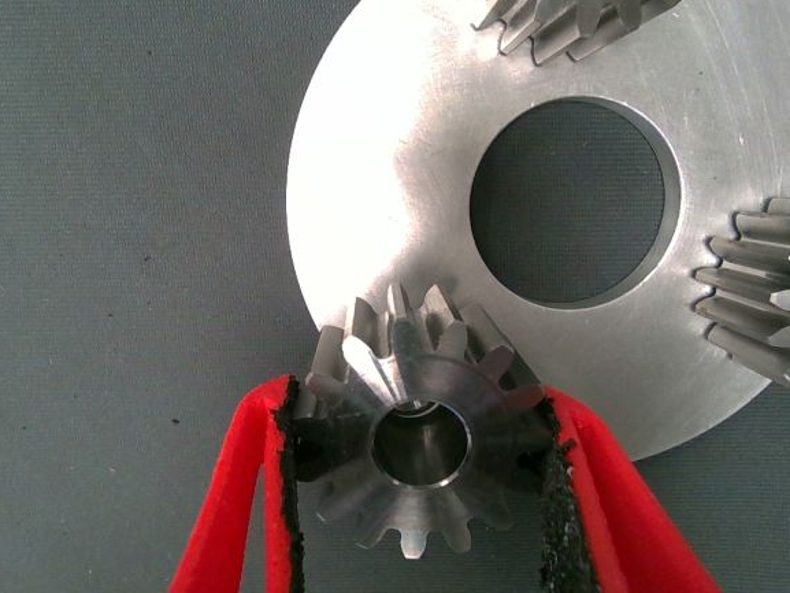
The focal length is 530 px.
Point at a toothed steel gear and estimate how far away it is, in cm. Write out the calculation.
Location: (752, 304)
Edge pixels: (744, 212), (744, 364)
Size in the image = 364 - 212 = 152 px
Physical size ≈ 3.4 cm
Depth = focal length × physical size / size in the image = 530 × 3.4 / 152 = 11.9 cm
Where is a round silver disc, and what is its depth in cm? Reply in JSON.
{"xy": [414, 92], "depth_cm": 11.8}
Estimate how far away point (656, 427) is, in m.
0.133
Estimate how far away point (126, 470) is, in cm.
14.4
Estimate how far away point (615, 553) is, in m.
0.064
